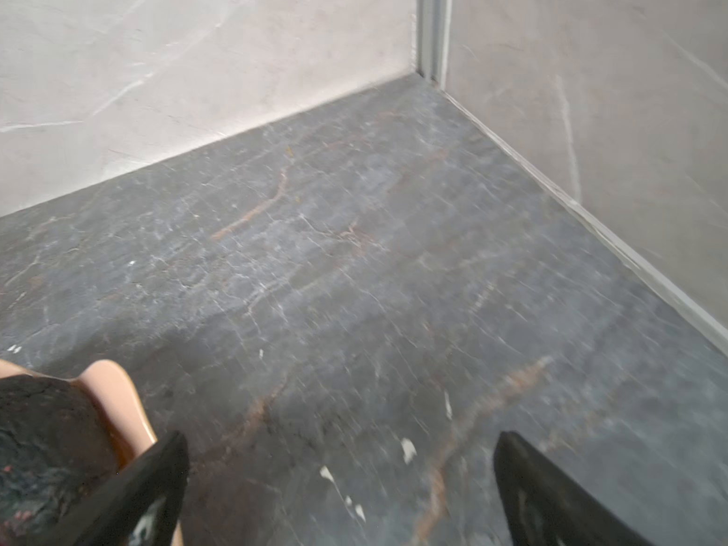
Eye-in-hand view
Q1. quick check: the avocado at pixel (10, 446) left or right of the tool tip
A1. I'd say left.

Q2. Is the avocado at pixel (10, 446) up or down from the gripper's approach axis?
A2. It's down in the gripper's frame.

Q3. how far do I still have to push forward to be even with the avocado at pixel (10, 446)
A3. The avocado at pixel (10, 446): 21 mm.

